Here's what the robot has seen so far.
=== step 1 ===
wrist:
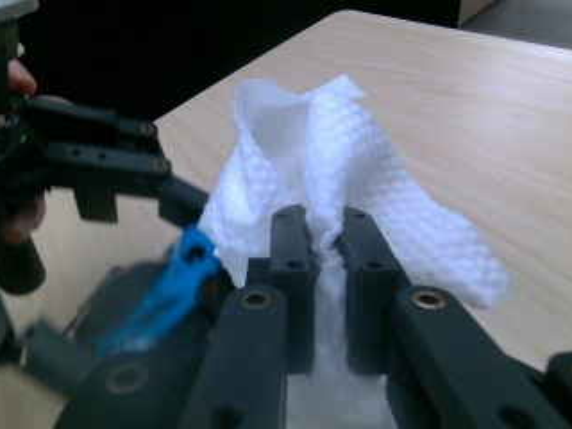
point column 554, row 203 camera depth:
26.2 centimetres.
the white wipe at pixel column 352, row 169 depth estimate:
10.1 centimetres.
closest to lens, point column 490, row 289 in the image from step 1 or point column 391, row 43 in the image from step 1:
Point column 490, row 289 in the image from step 1.
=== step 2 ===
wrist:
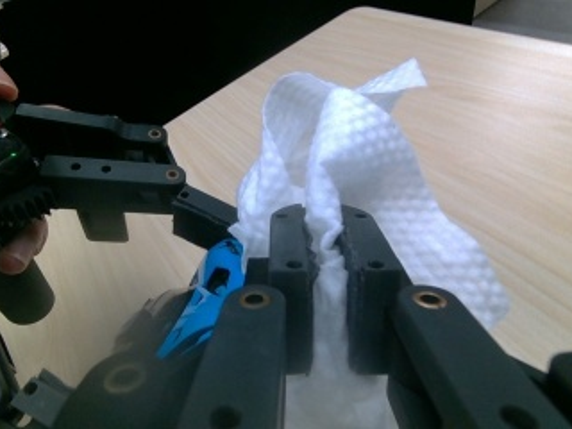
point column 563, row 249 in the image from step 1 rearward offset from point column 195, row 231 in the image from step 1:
8.0 centimetres.
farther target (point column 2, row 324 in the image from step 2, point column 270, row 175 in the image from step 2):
Point column 2, row 324 in the image from step 2.
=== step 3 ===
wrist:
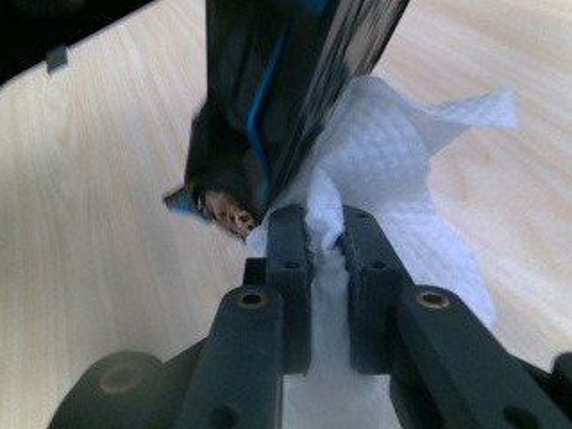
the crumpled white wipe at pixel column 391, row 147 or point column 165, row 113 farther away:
Point column 165, row 113.
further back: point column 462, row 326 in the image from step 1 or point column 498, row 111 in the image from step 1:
Point column 498, row 111 in the image from step 1.
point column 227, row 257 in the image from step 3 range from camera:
17.3 centimetres.
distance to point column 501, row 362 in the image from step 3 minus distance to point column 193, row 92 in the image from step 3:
-21.5 centimetres.
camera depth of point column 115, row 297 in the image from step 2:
31.6 centimetres.
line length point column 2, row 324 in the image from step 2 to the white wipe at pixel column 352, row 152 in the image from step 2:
37.0 centimetres.
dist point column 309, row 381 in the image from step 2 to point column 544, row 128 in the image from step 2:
31.3 centimetres.
